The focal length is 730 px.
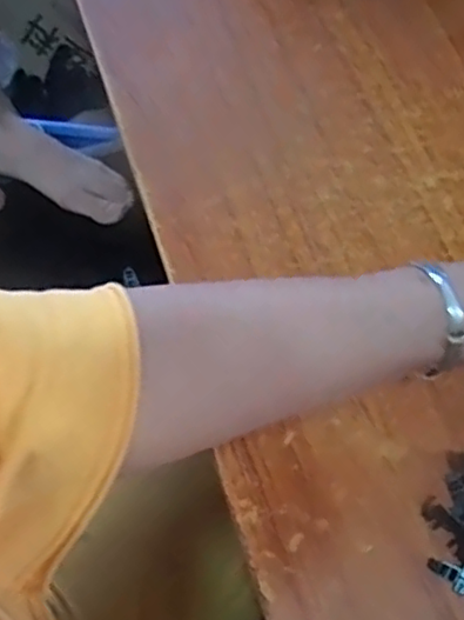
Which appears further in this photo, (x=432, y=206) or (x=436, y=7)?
(x=436, y=7)

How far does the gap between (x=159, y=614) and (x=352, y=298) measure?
0.962ft

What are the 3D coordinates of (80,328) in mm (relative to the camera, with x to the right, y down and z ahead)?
(-56, 7, 279)

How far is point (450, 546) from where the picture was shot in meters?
0.350

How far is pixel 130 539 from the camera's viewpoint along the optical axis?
0.483 meters

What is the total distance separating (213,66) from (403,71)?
0.128m

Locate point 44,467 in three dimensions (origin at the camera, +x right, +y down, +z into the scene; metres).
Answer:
(-0.069, 0.058, 0.276)

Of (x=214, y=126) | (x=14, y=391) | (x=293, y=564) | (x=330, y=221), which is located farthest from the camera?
(x=214, y=126)

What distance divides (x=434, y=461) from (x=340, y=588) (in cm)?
8.0

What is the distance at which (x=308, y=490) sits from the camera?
369 mm

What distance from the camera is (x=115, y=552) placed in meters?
0.480

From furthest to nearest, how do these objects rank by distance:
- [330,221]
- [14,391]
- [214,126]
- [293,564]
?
1. [214,126]
2. [330,221]
3. [293,564]
4. [14,391]

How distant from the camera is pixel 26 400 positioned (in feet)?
0.886

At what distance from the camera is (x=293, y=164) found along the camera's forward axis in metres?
0.458

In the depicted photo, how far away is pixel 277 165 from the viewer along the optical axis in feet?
1.507

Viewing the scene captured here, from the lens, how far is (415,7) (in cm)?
50.9

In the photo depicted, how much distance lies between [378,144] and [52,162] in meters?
0.433

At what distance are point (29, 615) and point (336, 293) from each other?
304 millimetres

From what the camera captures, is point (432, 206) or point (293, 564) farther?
point (432, 206)

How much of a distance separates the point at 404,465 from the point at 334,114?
0.760 ft

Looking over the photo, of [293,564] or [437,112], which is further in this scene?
[437,112]

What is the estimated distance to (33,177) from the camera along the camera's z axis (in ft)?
2.602

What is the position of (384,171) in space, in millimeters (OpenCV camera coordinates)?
(95, -85, 449)
